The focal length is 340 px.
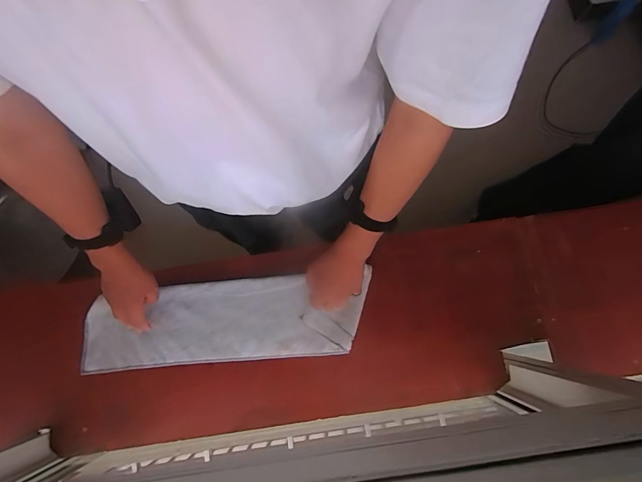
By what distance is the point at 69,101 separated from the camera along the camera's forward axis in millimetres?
225

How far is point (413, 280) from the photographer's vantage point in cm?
66.2

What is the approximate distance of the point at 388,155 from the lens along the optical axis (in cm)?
38.7

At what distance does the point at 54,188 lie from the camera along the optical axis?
0.407 metres

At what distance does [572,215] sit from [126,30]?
30.06 inches

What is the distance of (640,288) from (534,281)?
20.0 centimetres

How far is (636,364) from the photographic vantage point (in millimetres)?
583

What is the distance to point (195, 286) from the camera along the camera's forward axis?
66.1 cm

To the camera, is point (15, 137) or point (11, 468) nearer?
point (15, 137)

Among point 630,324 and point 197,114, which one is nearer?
point 197,114

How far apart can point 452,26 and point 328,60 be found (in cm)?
8.1

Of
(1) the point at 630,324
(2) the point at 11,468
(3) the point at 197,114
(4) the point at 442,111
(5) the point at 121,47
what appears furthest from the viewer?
(1) the point at 630,324

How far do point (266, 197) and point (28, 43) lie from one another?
0.667 feet

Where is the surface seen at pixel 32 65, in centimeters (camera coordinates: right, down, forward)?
(-16.6, -10.1, 19.8)

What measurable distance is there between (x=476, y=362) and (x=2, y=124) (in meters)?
0.716

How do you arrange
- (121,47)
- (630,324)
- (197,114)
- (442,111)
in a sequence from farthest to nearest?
(630,324)
(442,111)
(197,114)
(121,47)

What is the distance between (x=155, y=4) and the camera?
0.156m

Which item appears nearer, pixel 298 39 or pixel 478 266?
pixel 298 39

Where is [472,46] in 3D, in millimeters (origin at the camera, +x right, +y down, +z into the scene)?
(98, -126, 219)

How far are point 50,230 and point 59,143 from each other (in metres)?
1.412

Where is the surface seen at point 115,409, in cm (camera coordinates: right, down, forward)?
(-36.6, 30.1, 60.8)

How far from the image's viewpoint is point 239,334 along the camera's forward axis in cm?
63.7

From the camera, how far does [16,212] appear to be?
1.423 meters
